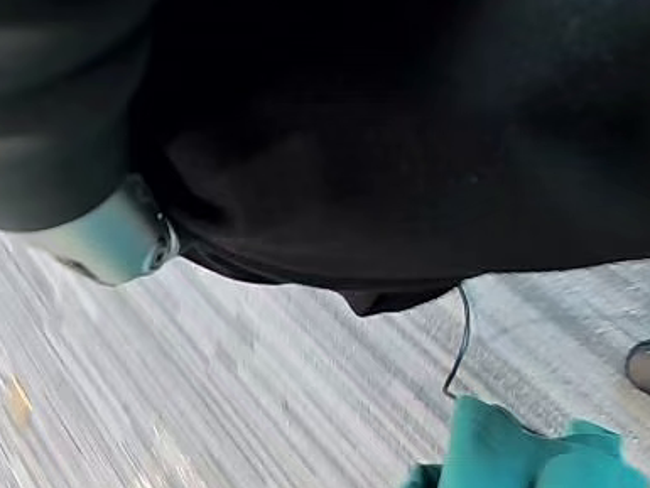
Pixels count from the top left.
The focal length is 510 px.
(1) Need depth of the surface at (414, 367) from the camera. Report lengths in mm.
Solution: 757 mm
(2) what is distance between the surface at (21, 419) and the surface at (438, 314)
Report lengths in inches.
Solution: 42.8 in
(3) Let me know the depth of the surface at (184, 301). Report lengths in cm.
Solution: 96.0 cm
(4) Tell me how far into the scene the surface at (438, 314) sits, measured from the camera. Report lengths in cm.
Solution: 74.0 cm
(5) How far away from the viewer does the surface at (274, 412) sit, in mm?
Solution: 873 mm
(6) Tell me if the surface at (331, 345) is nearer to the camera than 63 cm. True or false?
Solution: false
